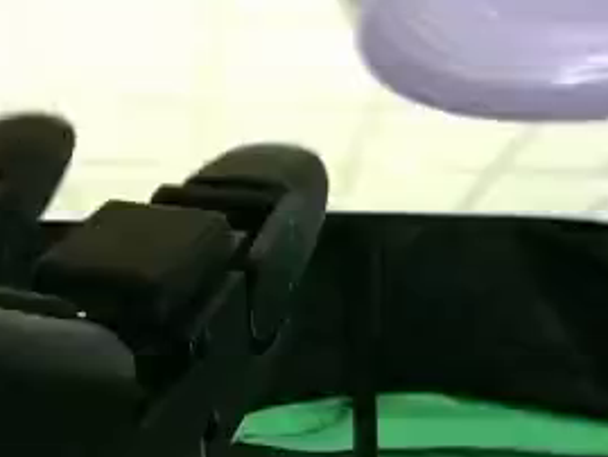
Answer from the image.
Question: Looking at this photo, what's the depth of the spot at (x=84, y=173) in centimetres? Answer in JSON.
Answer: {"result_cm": 54.7}

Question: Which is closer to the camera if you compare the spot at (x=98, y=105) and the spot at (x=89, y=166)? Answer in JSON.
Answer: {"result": "spot at (x=98, y=105)"}

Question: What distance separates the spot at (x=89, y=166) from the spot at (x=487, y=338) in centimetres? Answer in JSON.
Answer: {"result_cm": 55.4}

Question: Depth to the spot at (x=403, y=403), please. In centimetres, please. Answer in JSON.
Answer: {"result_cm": 95.1}

